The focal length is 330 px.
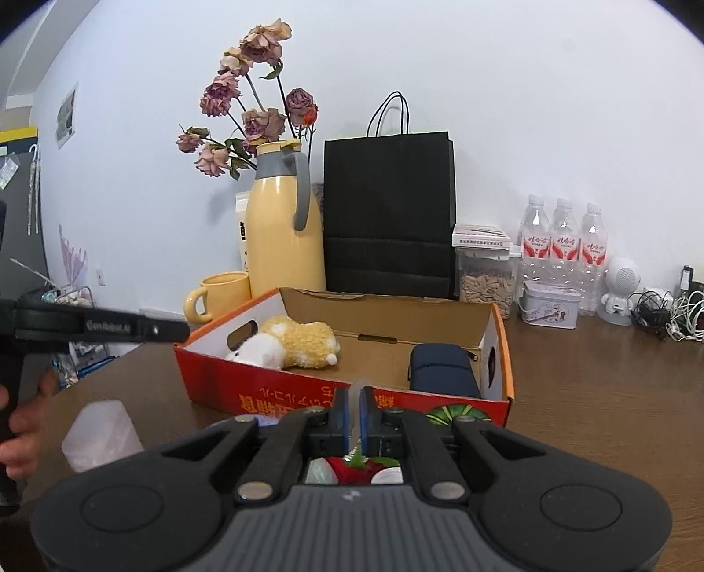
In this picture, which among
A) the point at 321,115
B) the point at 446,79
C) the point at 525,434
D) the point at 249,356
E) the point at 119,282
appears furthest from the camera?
the point at 119,282

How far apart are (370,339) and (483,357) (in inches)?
6.66

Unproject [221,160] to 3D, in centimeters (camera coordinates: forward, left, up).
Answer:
(56.8, 26.6, 31.6)

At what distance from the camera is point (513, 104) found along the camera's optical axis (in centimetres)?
50.4

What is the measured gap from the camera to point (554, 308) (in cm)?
49.5

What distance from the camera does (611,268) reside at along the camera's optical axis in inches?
19.44

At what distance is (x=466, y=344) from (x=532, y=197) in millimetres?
345

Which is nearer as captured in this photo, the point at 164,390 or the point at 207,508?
the point at 207,508

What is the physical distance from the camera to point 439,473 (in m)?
0.062

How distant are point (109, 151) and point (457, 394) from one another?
159.0cm

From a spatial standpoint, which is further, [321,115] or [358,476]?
[321,115]

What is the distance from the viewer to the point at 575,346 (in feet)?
1.419

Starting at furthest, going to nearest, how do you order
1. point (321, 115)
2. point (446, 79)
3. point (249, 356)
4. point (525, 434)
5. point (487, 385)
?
point (321, 115) > point (446, 79) > point (249, 356) > point (487, 385) > point (525, 434)

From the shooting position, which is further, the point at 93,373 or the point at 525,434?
the point at 93,373

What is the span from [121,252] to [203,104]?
933 mm

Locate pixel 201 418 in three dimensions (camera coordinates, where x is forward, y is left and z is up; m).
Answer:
(0.315, 0.164, -0.109)

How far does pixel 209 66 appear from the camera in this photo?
2.342ft

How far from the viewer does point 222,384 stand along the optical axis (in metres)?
0.303

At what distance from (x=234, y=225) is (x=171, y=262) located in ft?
1.144

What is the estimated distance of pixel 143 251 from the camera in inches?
42.55

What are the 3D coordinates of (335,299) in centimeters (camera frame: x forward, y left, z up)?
(48.9, 2.7, 2.6)

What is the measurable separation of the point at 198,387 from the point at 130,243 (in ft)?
3.767

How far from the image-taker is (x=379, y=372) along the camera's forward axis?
1.310 ft
